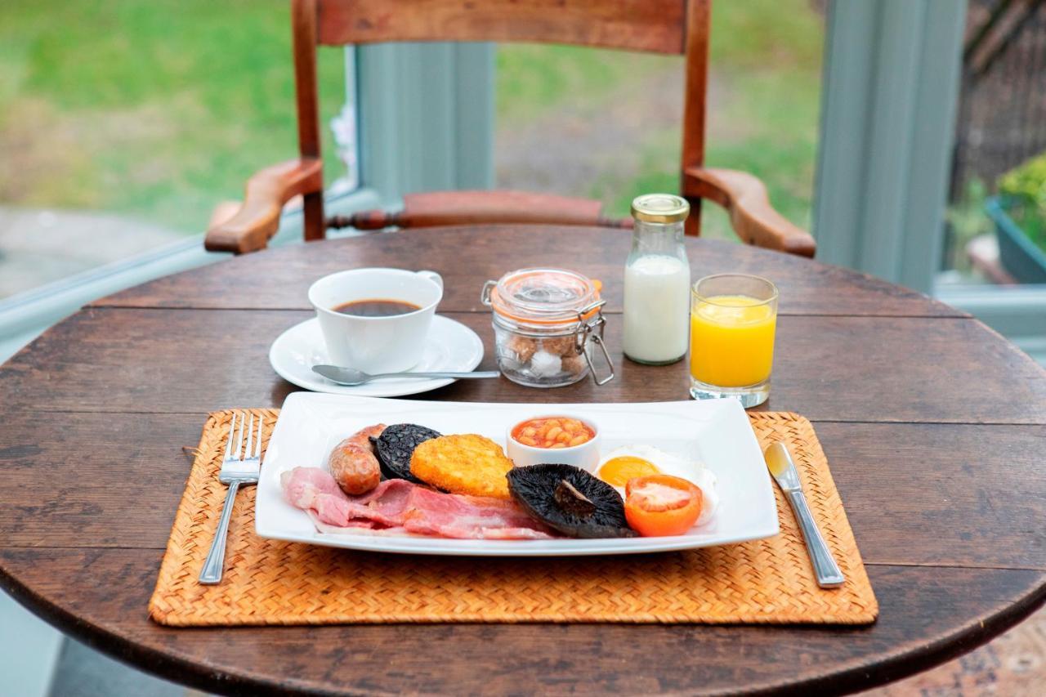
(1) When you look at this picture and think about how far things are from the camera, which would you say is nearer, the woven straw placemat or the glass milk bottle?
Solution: The woven straw placemat
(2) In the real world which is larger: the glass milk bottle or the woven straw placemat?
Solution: The woven straw placemat
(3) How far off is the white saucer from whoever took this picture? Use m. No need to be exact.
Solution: Approximately 1.30 meters
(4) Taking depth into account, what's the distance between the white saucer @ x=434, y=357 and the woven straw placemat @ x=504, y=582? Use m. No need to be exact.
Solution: Approximately 0.32 meters
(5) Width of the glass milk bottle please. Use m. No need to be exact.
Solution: Approximately 0.05 meters
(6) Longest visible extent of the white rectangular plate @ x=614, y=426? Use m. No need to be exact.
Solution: Approximately 0.33 meters
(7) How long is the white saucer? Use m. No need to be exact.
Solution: Approximately 0.16 meters
